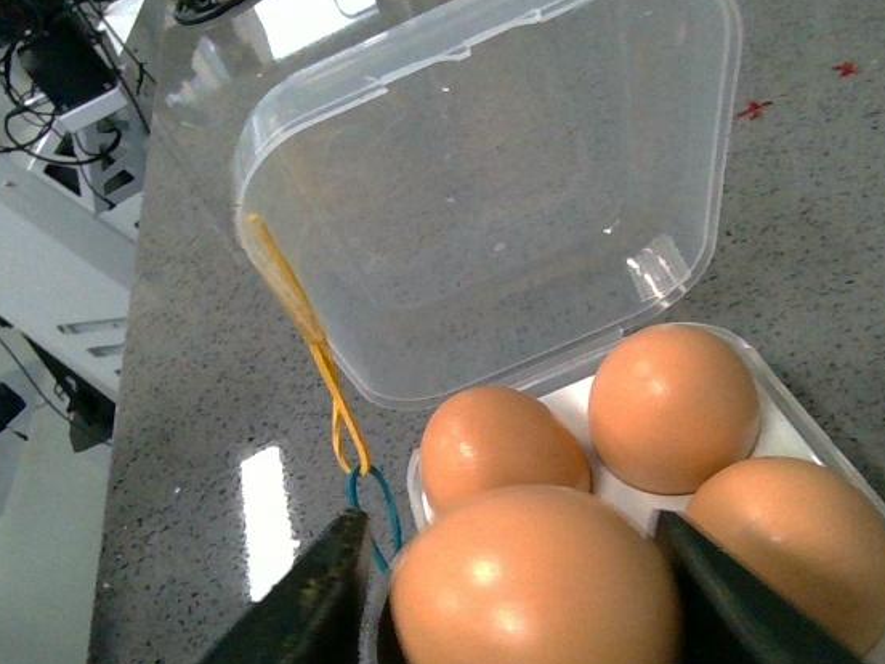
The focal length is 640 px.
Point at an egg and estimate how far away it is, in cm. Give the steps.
Location: (534, 608)
Edge pixels: (393, 623), (680, 623)
Apparent size = 680 - 393 = 287 px
Physical size ≈ 3.7 cm
Distance = focal length × physical size / apparent size = 640 × 3.7 / 287 = 8.3 cm
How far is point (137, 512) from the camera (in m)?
0.262
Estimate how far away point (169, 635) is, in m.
0.218
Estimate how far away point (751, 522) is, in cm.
12.1
